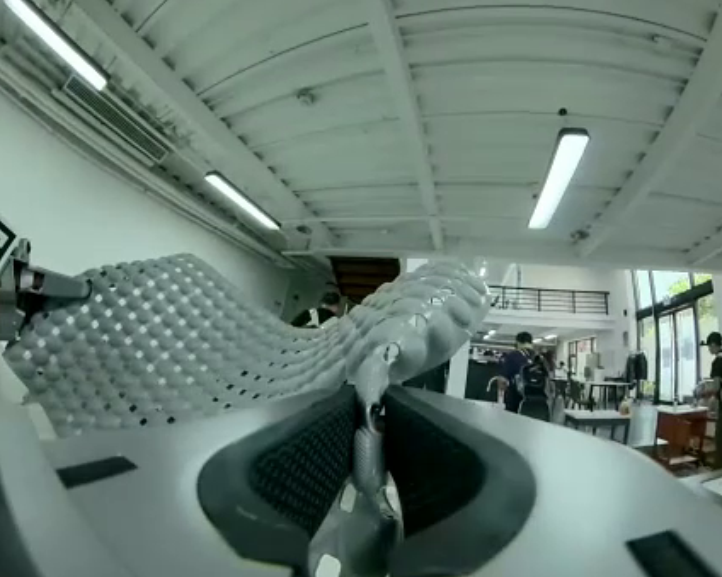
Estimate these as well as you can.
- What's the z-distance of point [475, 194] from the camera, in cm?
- 231 cm.
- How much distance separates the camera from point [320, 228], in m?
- 3.65 m.
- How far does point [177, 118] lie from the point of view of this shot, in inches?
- 71 in.
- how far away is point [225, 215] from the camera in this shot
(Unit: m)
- 3.52 m.
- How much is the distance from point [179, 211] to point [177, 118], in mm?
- 1497 mm.
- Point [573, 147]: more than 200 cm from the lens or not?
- No.
